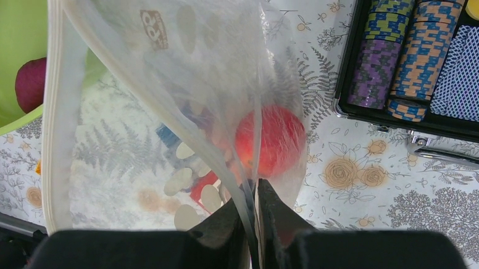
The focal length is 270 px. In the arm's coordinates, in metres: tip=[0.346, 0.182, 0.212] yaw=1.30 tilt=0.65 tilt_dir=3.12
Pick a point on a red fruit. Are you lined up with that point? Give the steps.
Red fruit: at (29, 83)
Spot straight below the gripper: (283, 132)
Error right in the image ≈ -0.327 m
Error up in the image ≈ 0.057 m
Image right, in the arm's axes = (cos(yaw), sin(yaw)) = (cos(1.30), sin(1.30)) = (0.267, 0.964)
Image up, in the arm's axes = (-sin(yaw), cos(yaw)) = (-0.964, 0.267)
Move = error right × image right + error up × image up = -0.327 × (0.267, 0.964) + 0.057 × (-0.964, 0.267) = (-0.142, -0.300) m
Goal = tip + move = (0.346, 0.182) + (-0.142, -0.300) = (0.204, -0.118) m
Distance to move = √((-0.142)² + (-0.300)²) = 0.332 m
Lined up (within 0.02 m)? 0.332 ≥ 0.02, so no
